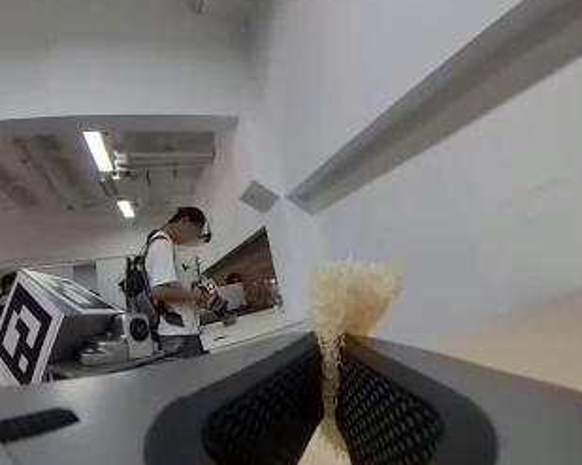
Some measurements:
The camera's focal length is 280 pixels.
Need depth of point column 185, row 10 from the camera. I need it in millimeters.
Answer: 1705
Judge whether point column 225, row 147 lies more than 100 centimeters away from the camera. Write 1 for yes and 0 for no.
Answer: 1
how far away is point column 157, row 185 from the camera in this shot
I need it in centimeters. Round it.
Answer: 448
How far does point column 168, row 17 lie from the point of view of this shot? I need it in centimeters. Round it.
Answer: 164
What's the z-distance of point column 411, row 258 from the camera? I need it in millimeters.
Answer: 992
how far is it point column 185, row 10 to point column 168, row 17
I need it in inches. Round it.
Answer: 6
